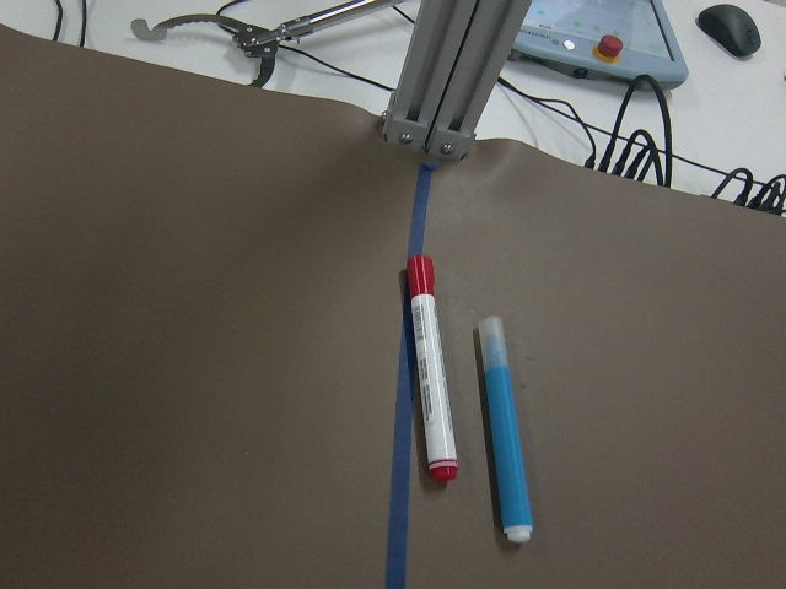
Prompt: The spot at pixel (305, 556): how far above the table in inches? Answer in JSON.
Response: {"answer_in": 0.0}

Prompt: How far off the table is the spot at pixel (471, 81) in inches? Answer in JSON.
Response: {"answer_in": 2.7}

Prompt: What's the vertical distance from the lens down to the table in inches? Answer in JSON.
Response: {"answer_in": 11.8}

